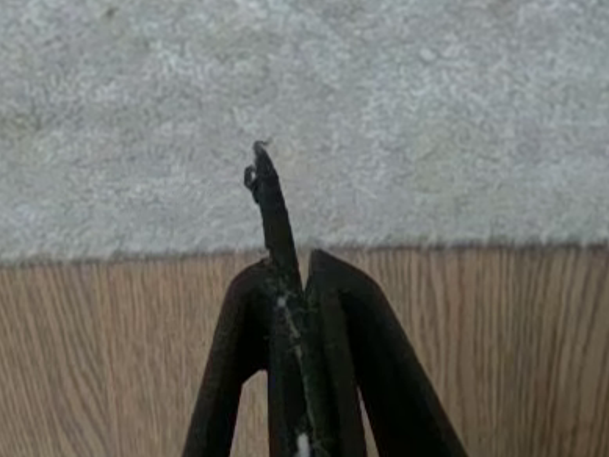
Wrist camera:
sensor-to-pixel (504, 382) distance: 50.6 centimetres
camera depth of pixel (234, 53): 43.9 centimetres
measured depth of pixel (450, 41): 44.2 centimetres
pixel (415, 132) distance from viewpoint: 45.2 centimetres
